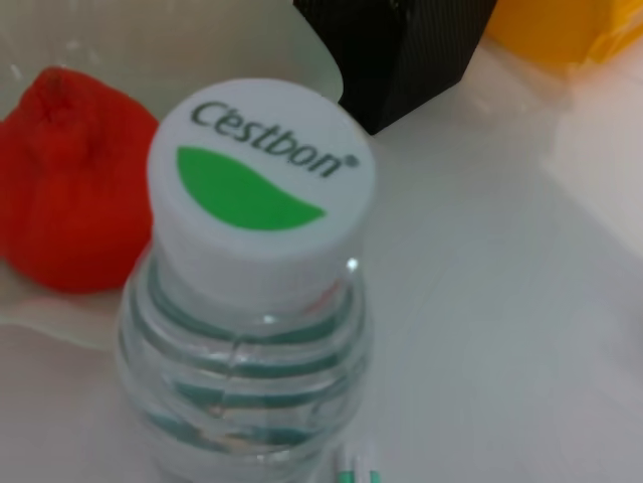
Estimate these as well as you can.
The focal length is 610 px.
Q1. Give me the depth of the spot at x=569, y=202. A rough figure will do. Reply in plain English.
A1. Approximately 316 millimeters.

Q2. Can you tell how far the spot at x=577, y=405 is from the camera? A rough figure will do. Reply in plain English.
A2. 261 millimeters, roughly.

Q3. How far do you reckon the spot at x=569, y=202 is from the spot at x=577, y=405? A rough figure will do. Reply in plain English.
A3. About 106 millimeters, straight-line.

